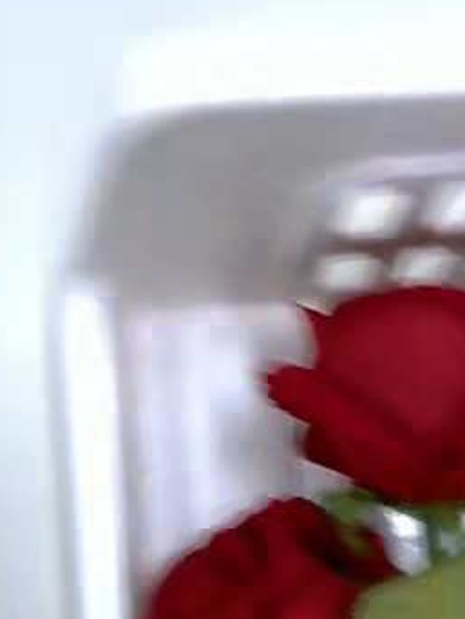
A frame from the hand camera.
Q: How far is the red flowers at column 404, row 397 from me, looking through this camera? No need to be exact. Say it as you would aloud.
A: One hundred eighty-six millimetres
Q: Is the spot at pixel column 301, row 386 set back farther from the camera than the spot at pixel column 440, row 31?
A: No
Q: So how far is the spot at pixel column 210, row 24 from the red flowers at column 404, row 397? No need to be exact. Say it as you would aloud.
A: One hundred seventy-two millimetres
